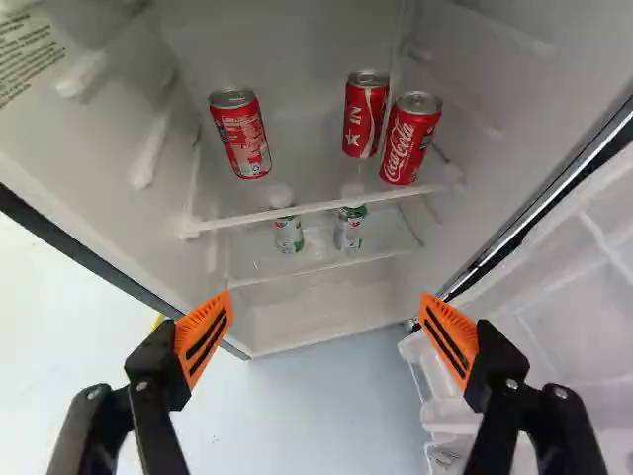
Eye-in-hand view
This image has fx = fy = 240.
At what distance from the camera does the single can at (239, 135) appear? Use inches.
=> 11.2 inches
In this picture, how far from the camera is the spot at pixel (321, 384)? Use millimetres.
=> 536 millimetres
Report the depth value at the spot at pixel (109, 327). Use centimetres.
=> 59.4 centimetres
